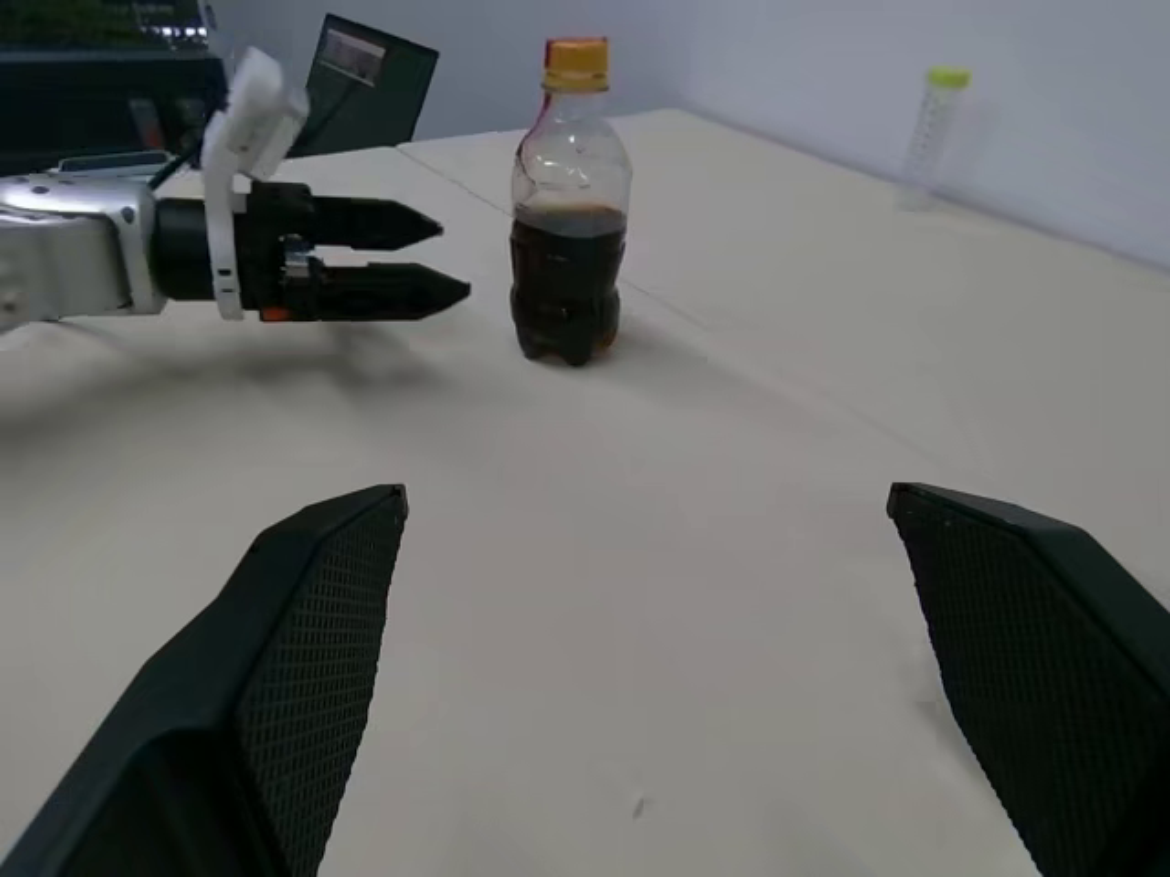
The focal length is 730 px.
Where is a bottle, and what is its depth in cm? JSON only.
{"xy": [571, 174], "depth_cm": 34.4}
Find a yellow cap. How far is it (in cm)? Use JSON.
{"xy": [574, 64], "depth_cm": 32.6}
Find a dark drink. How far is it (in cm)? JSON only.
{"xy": [567, 247], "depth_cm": 35.5}
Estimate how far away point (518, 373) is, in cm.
38.1
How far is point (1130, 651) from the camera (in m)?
0.061
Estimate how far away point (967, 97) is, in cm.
62.2
